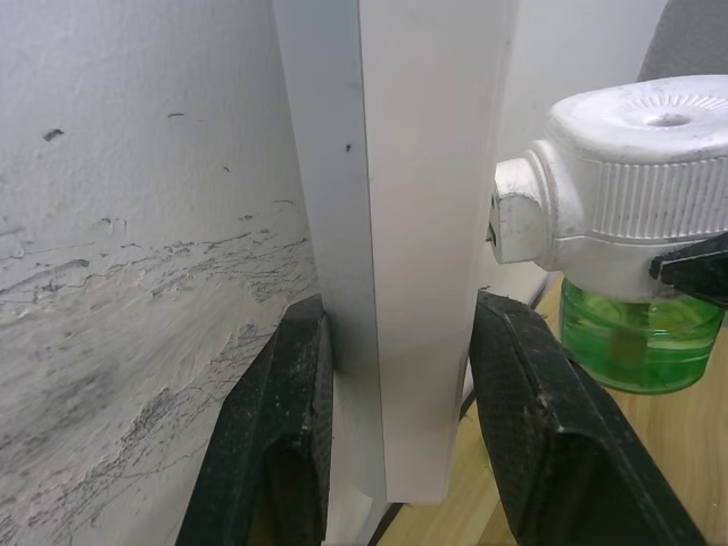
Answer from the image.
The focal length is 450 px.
Question: How far into the scene is pixel column 179, row 469, counting from the camera, in m?
Answer: 0.115 metres

Question: how far is pixel column 418, row 282 from pixel column 179, row 469 in real life
(in m)
Answer: 0.085 metres

Question: Compute the depth difference, pixel column 347, row 529 minus pixel column 427, row 452. (in m)
Answer: 0.164 metres

Question: Find the distance between pixel column 486, row 390 and the camera. (in m)
Answer: 0.081 metres

Question: I'd like the distance from the camera to pixel column 341, row 328. (in m)
Answer: 0.085 metres

Question: Could you estimate how far pixel column 241, row 406 is from the camera, in m?
Answer: 0.066 metres

